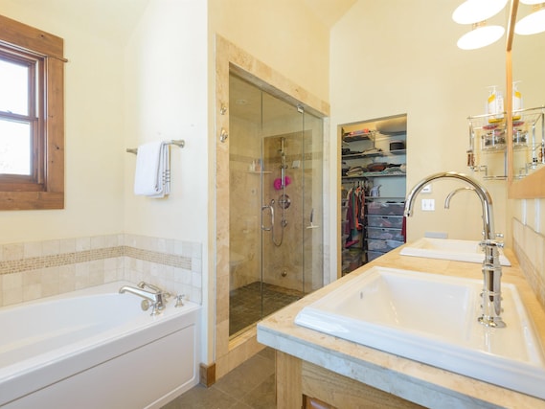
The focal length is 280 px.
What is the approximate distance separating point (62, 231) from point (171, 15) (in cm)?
178

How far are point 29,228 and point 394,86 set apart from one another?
10.8ft

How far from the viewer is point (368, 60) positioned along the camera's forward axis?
9.61 ft

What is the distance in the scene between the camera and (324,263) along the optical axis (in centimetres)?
323

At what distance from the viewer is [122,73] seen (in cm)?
243

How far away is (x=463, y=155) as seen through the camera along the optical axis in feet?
7.93

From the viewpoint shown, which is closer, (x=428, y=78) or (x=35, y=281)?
(x=35, y=281)

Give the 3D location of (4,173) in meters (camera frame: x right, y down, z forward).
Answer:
(-1.80, -0.21, 1.88)

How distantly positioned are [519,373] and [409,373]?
18 cm

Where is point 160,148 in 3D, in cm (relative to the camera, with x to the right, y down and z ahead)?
(-80, -39, 199)

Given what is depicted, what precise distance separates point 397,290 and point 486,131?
1507 mm

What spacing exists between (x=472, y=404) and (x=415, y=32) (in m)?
3.12

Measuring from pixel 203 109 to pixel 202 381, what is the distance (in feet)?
5.85

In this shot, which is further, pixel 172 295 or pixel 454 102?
pixel 454 102

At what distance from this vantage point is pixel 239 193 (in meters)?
2.47

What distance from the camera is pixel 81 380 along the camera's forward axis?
1329 millimetres

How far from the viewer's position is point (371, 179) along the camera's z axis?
4379mm

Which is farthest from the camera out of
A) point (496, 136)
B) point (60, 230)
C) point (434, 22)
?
point (434, 22)

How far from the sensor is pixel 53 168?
2.03 metres

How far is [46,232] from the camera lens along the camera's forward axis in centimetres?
202

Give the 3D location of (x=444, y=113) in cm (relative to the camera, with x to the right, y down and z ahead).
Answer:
(155, -82, 250)

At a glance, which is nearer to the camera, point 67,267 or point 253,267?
point 67,267

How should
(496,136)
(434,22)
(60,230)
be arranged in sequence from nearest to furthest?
(496,136)
(60,230)
(434,22)
